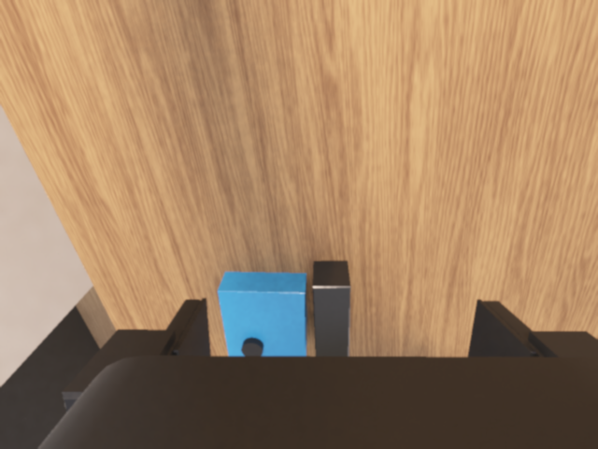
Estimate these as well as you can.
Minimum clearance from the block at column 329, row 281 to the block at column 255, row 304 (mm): 6
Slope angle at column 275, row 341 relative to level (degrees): 0
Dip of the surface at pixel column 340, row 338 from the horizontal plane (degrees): 0
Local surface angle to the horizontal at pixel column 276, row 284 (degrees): 90
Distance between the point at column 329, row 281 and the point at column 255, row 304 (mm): 65
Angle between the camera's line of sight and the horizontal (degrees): 61
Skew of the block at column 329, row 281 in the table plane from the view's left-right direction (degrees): 87
